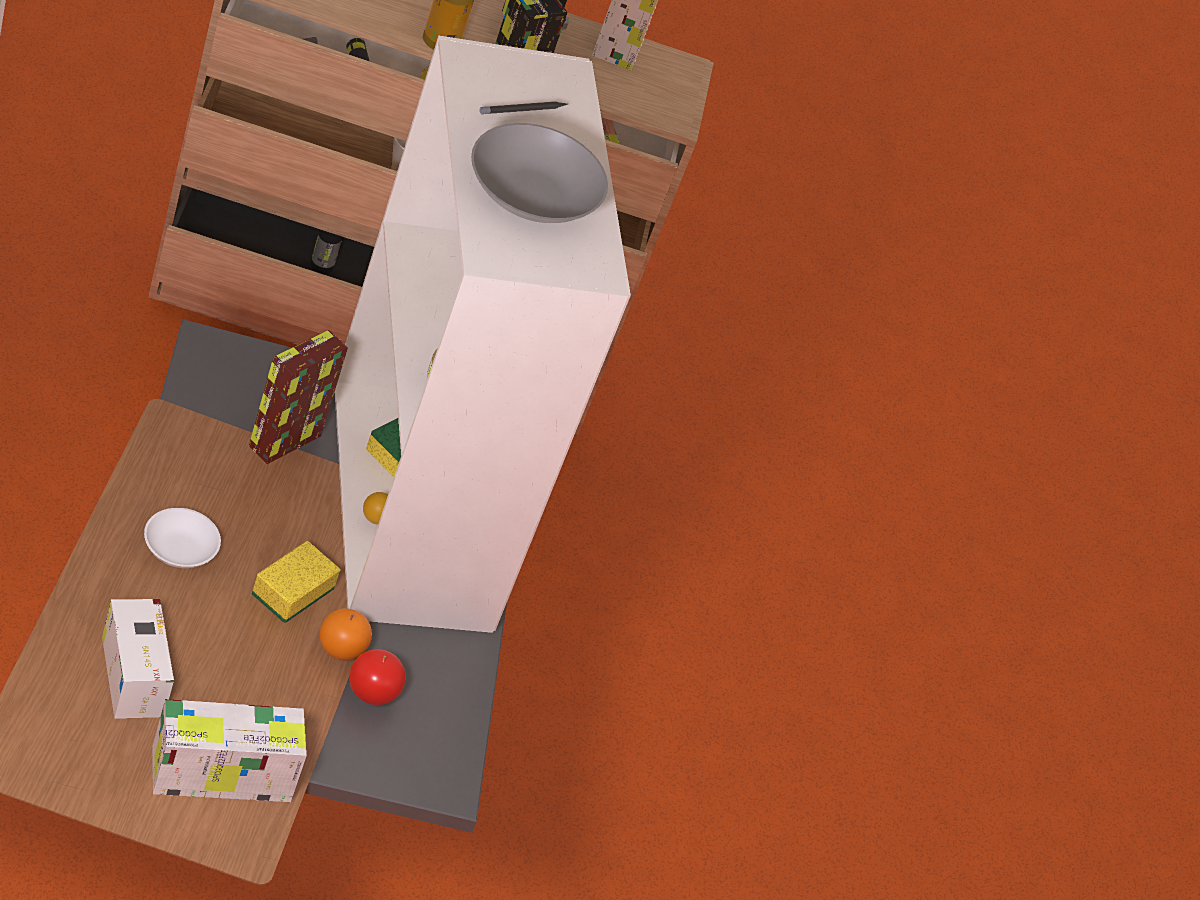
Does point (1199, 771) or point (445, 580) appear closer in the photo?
point (445, 580)

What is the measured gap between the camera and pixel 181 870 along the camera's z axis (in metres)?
4.00

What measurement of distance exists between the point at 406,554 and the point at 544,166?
1.727 ft

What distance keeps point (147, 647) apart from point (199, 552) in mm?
239

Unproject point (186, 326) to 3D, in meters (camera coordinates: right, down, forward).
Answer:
(-0.566, -0.169, 3.639)

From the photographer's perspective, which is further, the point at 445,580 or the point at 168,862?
the point at 168,862

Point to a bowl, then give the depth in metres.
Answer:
(539, 173), 3.087 metres

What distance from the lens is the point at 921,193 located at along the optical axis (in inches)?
222.16

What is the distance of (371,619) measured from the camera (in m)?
3.37

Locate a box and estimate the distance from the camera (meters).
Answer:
[137,658], 3.140 meters

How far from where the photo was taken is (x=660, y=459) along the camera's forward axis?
4882mm

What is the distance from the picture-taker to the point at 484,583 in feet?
10.97

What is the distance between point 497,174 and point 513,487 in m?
0.39

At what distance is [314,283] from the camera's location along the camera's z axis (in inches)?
179.21

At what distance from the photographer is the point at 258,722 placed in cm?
310.0

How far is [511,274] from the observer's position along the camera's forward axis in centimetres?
296.3

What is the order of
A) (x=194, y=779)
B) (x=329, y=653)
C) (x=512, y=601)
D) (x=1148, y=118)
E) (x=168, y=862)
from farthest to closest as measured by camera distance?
1. (x=1148, y=118)
2. (x=512, y=601)
3. (x=168, y=862)
4. (x=329, y=653)
5. (x=194, y=779)

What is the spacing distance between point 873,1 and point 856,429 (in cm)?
140.5

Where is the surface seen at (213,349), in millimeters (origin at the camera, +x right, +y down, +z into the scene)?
(-527, -137, 3624)
